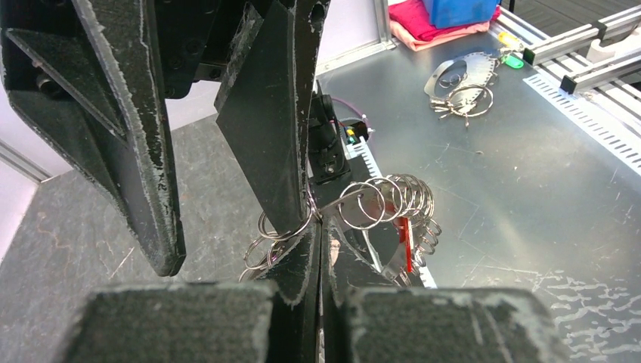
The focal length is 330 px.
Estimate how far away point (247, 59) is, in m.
0.126
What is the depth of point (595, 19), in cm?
192.7
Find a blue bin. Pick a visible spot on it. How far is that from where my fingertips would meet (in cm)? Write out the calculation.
Where the fingertips would meet: pixel (321, 223), depth ≈ 14.9 cm
Blue bin: pixel (444, 14), depth ≈ 75.0 cm
Ahead = object depth - fingertip depth = 75.0 - 14.9 = 60.1 cm
Right of the fingertips ≈ 27.6 cm
Down from the fingertips ≈ -40.6 cm
Straight-line distance = √(ahead² + right² + down²) = √(60.1² + 27.6² + (-40.6)²) = 77.6 cm
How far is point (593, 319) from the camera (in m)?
0.377
